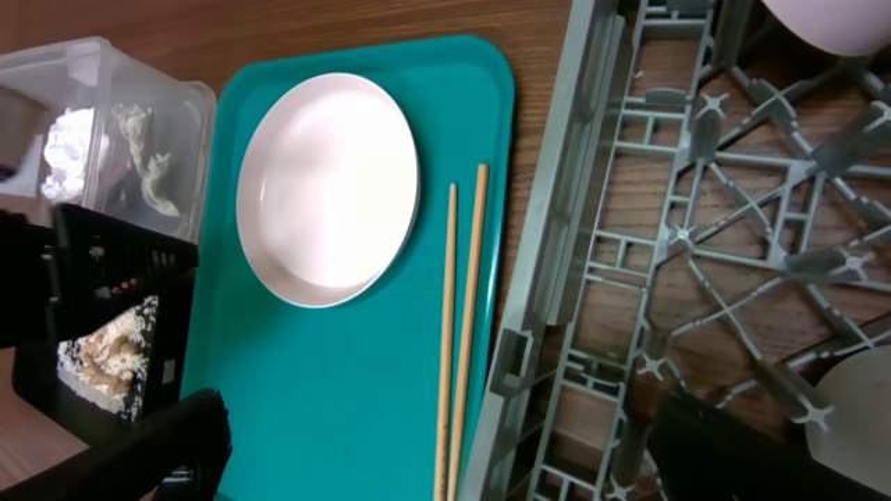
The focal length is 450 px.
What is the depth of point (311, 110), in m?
0.377
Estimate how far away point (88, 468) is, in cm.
6.1
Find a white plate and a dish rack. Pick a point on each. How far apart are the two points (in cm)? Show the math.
White plate: at (329, 167), depth: about 36.9 cm
Dish rack: at (766, 230), depth: about 22.6 cm
Difference in the image plane: about 26.2 cm
Depth difference = 36.9 - 22.6 = 14.3 cm
Distance = sqrt(difference in the image plane^2 + depth difference^2) = sqrt(26.2^2 + 14.3^2) = 29.8 cm
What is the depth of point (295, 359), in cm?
37.9
